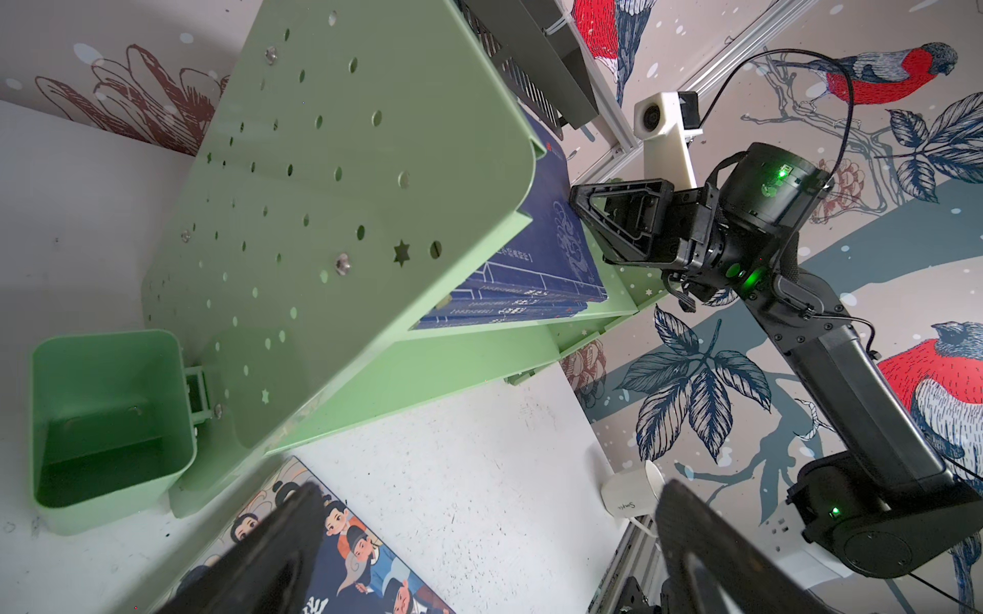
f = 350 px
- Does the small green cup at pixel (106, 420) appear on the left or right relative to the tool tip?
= left
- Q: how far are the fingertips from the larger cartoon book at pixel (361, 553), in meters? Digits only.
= 0.304
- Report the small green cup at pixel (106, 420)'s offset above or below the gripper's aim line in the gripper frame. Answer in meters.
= 0.102 down
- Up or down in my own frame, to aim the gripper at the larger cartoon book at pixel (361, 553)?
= down
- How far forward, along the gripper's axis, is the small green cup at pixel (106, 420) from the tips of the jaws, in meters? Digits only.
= 0.133
